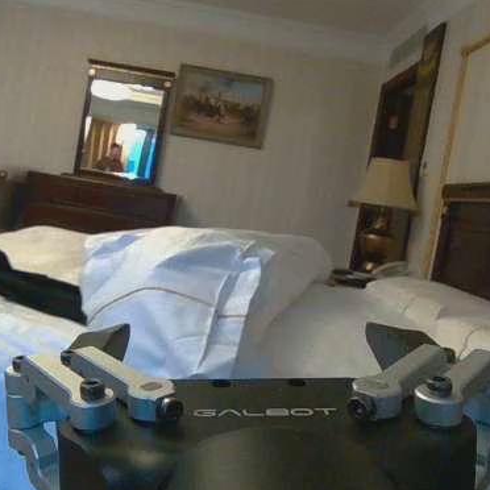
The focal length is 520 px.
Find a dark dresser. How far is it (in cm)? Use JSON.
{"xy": [84, 204], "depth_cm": 394.1}
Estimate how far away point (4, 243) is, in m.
1.902
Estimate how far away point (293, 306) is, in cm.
188.1
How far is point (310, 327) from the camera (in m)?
1.591
